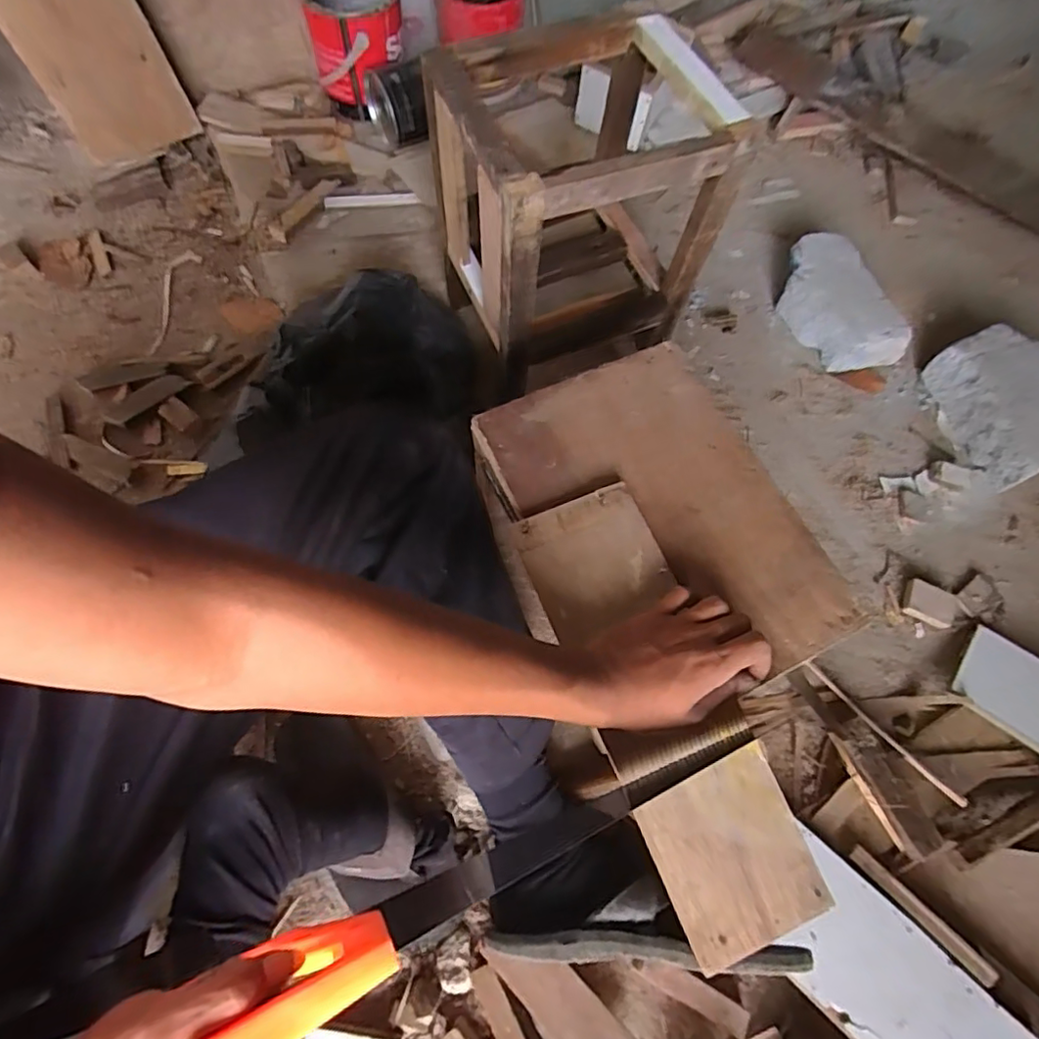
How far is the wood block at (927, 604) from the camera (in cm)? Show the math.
Endpoints: (904, 591), (959, 616)
True size ≈ 7.5 cm
Apparent size = √((959 − 904)² + (616 − 591)²) = 60 px
Focal length ≈ 580 px
Depth = focal length × true size / apparent size = 580 × 7.5 / 60 = 72.5 cm
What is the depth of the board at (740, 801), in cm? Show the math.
Endpoints: (531, 516), (752, 955)
True size ≈ 37.8 cm
Apparent size = √((752 − 531)² + (955 − 516)²) = 491 px
Depth = focal length × true size / apparent size = 580 × 37.8 / 491 = 44.7 cm
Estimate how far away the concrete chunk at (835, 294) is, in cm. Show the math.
Endpoints: (800, 238), (891, 366)
True size ≈ 23.0 cm
Apparent size = √((891 − 800)² + (366 − 238)²) = 157 px
Depth = focal length × true size / apparent size = 580 × 23.0 / 157 = 85.0 cm
